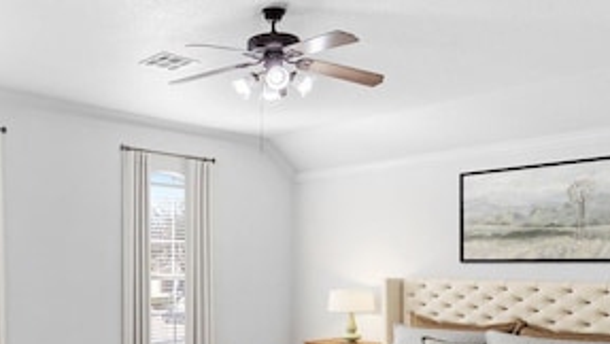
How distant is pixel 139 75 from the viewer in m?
4.64

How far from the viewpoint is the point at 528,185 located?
569 centimetres

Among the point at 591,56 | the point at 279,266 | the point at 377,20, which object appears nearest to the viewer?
the point at 377,20

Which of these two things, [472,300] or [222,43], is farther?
[472,300]

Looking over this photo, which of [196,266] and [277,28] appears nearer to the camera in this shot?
[277,28]

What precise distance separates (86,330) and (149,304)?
0.65 metres

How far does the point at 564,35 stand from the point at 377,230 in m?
2.86

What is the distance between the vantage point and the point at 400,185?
21.3 ft

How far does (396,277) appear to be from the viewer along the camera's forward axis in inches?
252

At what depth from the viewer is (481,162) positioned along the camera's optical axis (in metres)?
5.99

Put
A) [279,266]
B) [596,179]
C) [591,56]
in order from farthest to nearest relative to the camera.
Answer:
[279,266]
[596,179]
[591,56]

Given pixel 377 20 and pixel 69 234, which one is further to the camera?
pixel 69 234

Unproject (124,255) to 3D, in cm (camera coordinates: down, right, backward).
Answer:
(72, -156, -569)

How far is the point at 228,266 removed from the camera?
6.63 m

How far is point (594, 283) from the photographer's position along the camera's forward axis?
524cm

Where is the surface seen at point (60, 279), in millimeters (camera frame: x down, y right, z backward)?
(857, -1967, -5229)

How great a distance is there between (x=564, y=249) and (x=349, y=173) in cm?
216

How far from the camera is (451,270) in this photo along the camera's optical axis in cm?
603

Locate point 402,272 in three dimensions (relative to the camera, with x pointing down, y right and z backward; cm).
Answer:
(93, 87, -637)

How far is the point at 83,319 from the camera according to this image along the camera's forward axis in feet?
17.5

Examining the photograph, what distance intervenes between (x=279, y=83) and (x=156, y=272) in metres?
3.11

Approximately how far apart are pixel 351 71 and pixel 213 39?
0.89 m

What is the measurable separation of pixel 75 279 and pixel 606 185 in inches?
161
